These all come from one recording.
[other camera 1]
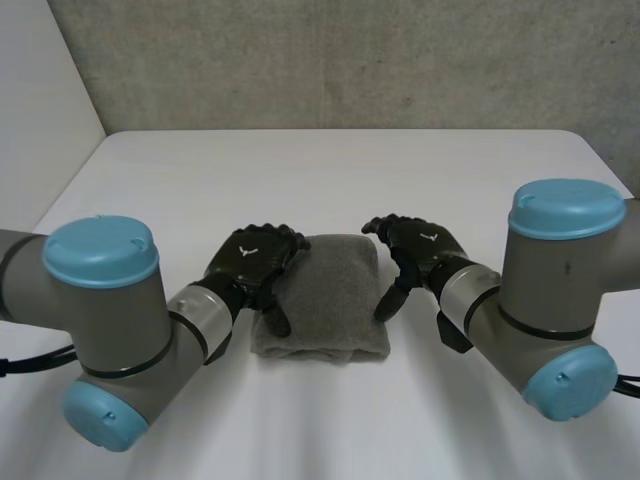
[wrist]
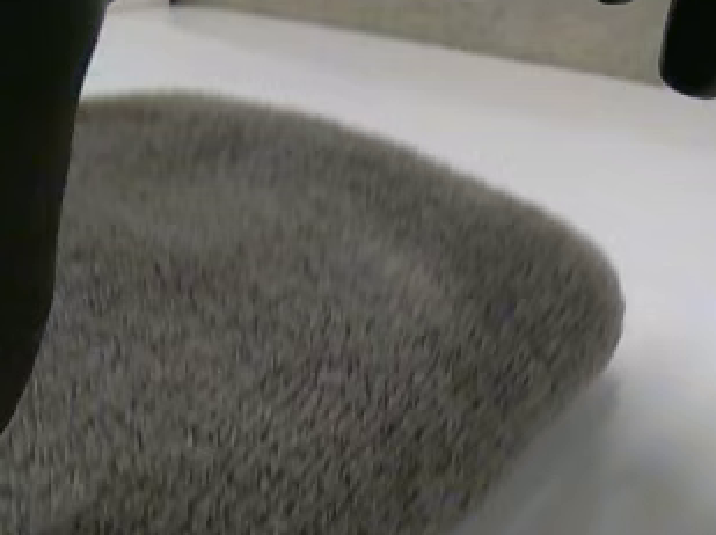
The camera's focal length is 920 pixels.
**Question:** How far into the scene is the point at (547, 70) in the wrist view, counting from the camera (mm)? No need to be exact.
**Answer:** 713

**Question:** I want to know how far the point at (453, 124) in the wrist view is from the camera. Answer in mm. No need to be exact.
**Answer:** 571

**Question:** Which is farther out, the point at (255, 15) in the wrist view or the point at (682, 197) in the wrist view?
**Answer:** point at (255, 15) in the wrist view

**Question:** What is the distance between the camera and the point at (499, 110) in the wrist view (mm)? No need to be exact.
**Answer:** 602

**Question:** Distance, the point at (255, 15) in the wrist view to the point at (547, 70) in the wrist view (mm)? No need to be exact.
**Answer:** 320

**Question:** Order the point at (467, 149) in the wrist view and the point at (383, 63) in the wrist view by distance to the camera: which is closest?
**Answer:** point at (467, 149) in the wrist view

